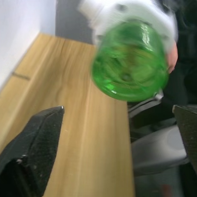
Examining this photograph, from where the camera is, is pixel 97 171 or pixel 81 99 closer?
pixel 97 171

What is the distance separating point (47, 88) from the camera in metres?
0.39

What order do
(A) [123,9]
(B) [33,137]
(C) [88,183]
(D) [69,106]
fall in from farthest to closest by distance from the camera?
(D) [69,106]
(C) [88,183]
(A) [123,9]
(B) [33,137]

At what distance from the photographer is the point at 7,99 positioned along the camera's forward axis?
0.35 metres

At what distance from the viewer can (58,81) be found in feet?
1.37

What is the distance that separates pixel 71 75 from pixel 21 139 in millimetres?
388

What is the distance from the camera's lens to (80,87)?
0.42 metres

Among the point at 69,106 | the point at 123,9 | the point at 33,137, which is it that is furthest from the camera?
the point at 69,106

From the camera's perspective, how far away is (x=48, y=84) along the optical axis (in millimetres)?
403

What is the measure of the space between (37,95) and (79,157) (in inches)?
6.83

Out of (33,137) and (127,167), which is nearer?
(33,137)

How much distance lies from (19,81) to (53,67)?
99 mm

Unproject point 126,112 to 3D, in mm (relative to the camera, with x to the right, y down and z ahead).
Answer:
(68, 34, 391)

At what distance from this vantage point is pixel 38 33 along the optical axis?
51.7cm

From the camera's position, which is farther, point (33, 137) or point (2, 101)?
point (2, 101)

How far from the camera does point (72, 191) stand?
255 millimetres

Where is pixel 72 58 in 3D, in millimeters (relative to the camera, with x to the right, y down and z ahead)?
(-78, -124, 500)

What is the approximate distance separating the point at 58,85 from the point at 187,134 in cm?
35.9

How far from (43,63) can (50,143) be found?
0.41 metres

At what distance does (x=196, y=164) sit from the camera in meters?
0.08

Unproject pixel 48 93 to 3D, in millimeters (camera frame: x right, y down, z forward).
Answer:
(-115, -11, 384)

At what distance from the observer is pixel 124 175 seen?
0.28m

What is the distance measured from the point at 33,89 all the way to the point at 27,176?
1.144 feet
